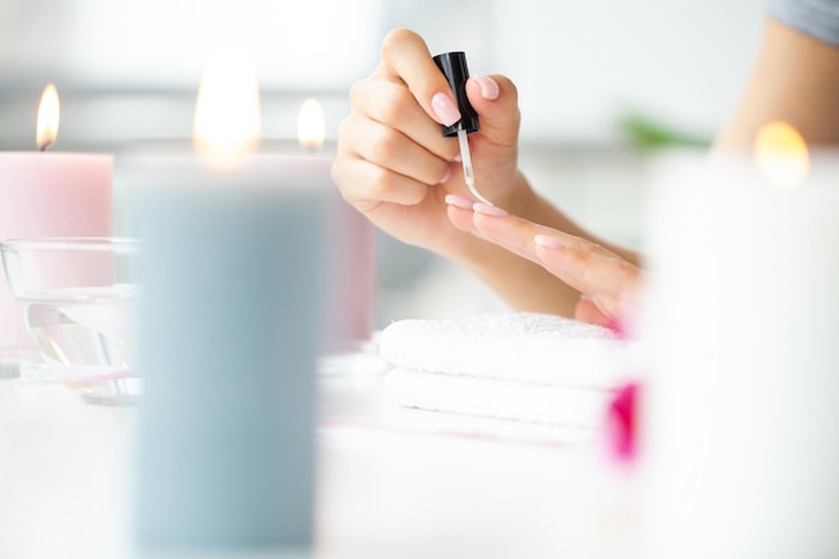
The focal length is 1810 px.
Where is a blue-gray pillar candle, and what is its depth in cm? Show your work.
Position in the image: (229, 366)
Edge pixels: (219, 551), (243, 173)
Span in pixels = √((243 - 219)² + (551 - 173)²) = 379 px
Actual span ≈ 12.6 cm
Distance from the camera = focal length · actual span / span in pixels = 1810 · 12.6 / 379 = 60.2 cm
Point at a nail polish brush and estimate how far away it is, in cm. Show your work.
Position in the image: (467, 113)
Edge pixels: (450, 52), (479, 200)
Span in pixels = √((479 - 450)² + (200 - 52)²) = 151 px
Actual span ≈ 8.4 cm
Distance from the camera = focal length · actual span / span in pixels = 1810 · 8.4 / 151 = 100.7 cm
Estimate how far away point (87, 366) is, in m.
0.868
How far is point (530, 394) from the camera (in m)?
0.806
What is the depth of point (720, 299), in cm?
53.3
